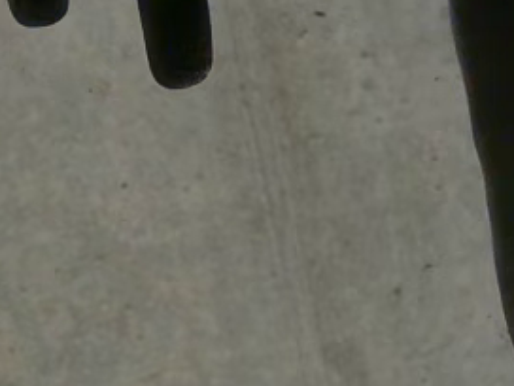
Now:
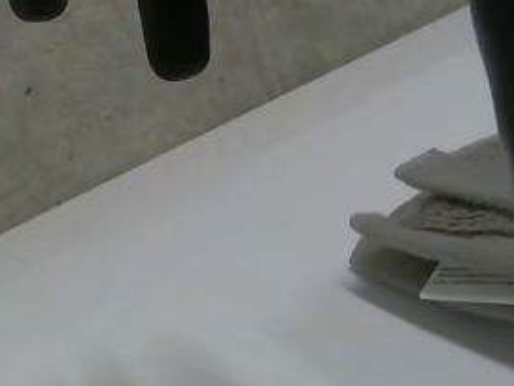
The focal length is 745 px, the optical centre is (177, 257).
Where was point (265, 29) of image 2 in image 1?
out of view
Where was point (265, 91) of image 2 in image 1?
out of view
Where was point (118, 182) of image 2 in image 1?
out of view
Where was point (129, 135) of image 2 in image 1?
out of view
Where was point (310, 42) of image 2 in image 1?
out of view
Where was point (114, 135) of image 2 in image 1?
out of view
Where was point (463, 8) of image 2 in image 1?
out of view
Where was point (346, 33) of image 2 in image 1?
out of view
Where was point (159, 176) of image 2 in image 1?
out of view
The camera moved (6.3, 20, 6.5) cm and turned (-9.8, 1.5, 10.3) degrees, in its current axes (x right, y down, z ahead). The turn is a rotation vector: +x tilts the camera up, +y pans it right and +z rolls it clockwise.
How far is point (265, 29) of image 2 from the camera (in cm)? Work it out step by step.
In image 1: out of view, so can't triangulate
Depth by eye ≈ 67.3 cm
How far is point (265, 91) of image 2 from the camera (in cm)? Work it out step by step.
In image 1: out of view, so can't triangulate
Depth by eye ≈ 68.6 cm
